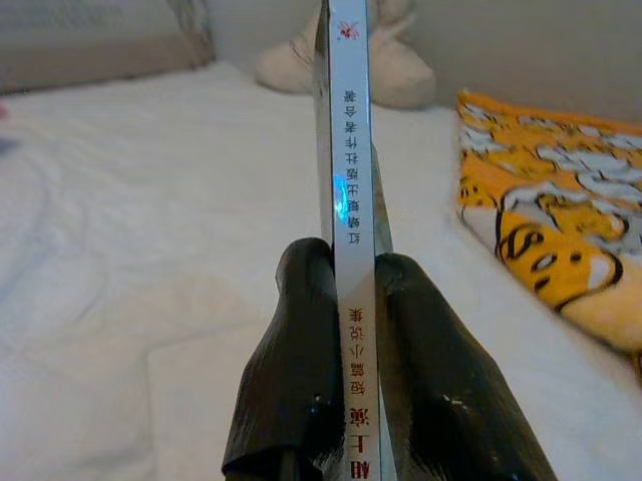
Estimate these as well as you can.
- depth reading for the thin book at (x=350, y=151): 9.1 cm.
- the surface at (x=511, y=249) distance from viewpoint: 40.7 cm.
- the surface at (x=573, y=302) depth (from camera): 34.3 cm.
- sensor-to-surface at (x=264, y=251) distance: 39.8 cm.
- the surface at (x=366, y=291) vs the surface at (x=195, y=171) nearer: The surface at (x=366, y=291).
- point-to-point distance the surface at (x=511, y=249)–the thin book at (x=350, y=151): 36.8 cm.
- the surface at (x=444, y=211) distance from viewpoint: 50.7 cm.
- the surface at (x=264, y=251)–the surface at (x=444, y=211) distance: 24.1 cm.
